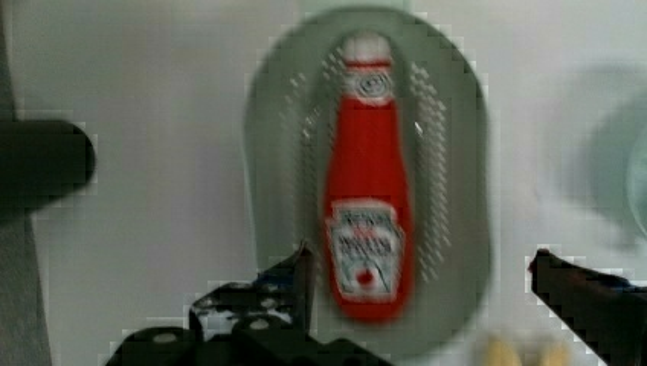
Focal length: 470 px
Is the surface at x=77, y=288 less than 23 cm away from where the picture was taken?
no
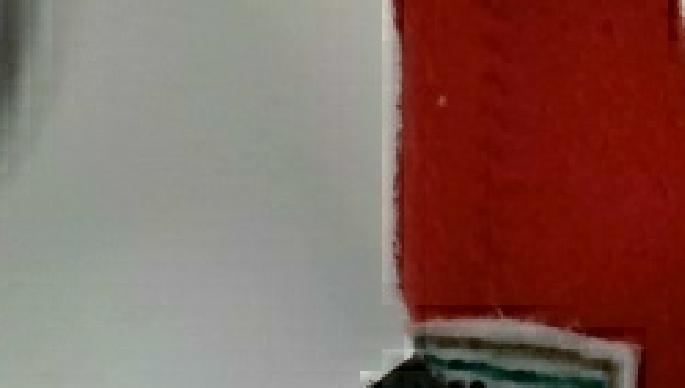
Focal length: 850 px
Is the surface at x=147, y=227 less than 13 cm away from where the picture was taken?
no
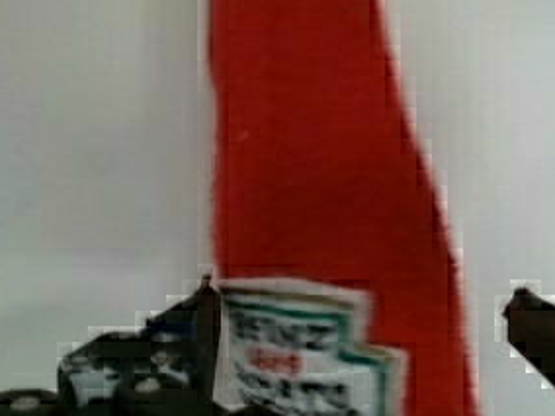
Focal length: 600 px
Is the surface at x=163, y=114 less than 26 cm away from where the picture was taken?
yes
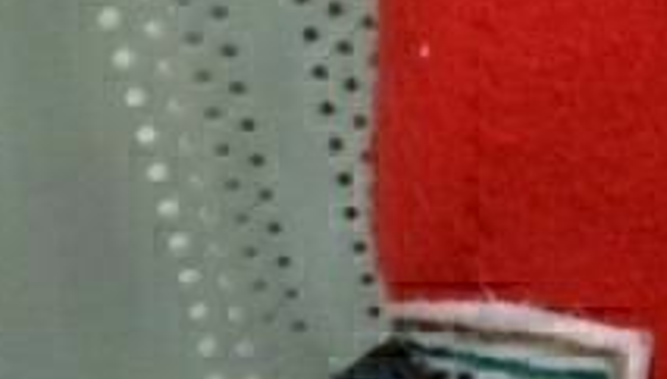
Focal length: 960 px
Is the surface at x=555, y=183 less than 7 cm away from where the picture was taken?
no
